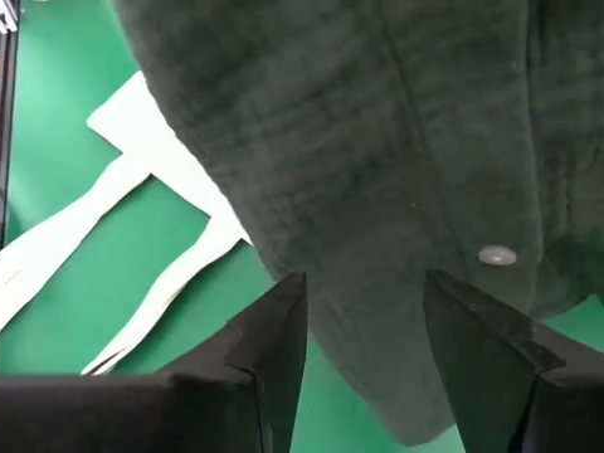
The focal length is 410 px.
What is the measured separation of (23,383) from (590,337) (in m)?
0.354

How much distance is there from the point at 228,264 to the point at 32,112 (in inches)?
11.88

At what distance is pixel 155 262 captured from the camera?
0.363m

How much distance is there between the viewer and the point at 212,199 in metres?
0.377

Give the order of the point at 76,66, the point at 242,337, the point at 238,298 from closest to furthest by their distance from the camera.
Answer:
the point at 242,337
the point at 238,298
the point at 76,66

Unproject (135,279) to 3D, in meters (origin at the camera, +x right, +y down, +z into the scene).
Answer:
(-0.143, 0.046, 0.359)

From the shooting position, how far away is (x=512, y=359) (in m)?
0.063

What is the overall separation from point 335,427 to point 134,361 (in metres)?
0.167

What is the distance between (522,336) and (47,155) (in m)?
0.480

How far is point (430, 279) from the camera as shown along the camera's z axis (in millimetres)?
100

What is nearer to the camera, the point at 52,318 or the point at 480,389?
the point at 480,389

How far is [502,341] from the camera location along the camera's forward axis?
6.6 cm

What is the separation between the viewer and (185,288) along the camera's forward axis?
35.0 centimetres

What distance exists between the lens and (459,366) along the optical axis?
82 mm

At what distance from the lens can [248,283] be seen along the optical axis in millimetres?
343

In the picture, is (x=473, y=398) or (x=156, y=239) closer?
(x=473, y=398)

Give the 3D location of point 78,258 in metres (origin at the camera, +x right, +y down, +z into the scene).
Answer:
(-0.200, 0.029, 0.376)

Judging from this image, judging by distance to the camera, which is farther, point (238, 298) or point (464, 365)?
point (238, 298)

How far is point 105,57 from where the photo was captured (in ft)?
1.569

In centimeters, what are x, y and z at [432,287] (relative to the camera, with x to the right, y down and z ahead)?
(3.2, 1.5, 9.8)

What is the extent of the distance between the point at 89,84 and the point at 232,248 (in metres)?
0.271

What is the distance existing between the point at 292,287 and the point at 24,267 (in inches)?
14.61

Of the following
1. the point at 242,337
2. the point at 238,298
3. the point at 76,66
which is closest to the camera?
the point at 242,337
